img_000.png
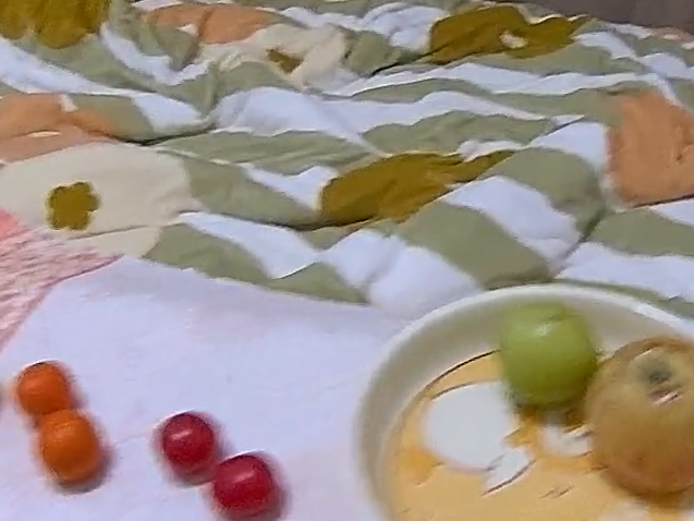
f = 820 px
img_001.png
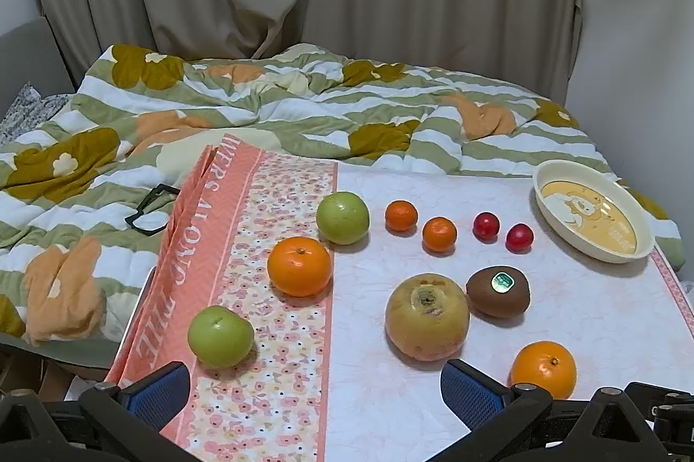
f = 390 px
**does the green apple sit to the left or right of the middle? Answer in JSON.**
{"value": "left"}

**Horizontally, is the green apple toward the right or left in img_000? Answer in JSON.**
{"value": "right"}

